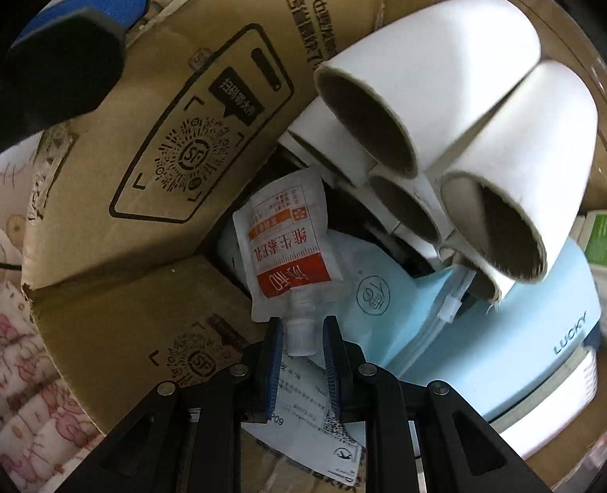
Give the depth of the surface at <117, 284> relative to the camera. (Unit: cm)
about 12.5 centimeters
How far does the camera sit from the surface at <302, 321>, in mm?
about 123 millimeters
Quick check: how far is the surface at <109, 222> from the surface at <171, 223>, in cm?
about 4.7 centimeters
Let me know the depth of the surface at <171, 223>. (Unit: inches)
about 5.3 inches
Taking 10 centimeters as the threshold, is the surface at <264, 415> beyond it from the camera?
no
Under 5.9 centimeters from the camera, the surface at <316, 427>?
no
